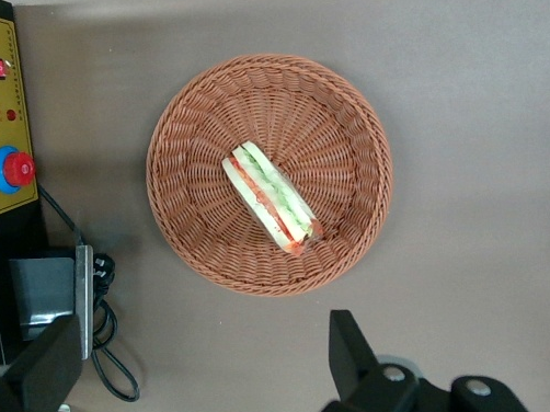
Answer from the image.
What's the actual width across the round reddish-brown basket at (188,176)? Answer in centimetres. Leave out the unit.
29.3
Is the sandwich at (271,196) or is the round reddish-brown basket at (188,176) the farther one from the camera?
round reddish-brown basket
